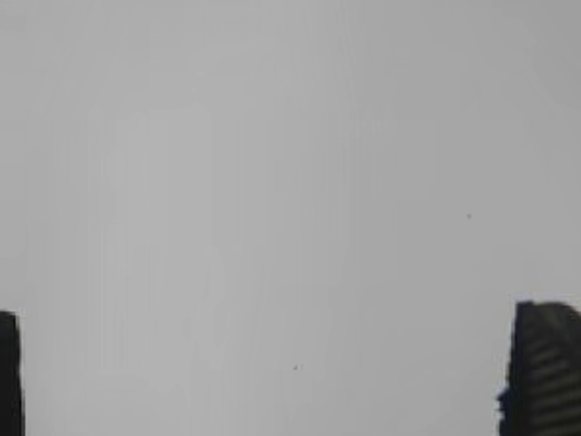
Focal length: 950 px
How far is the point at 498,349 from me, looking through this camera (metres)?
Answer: 0.376 m
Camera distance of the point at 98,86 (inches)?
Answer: 17.5 in
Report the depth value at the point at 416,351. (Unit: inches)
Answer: 14.7 in
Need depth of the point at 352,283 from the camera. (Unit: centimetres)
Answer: 39.1 cm
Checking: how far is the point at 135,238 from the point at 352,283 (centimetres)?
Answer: 9.3 cm
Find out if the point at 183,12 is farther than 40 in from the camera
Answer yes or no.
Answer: No
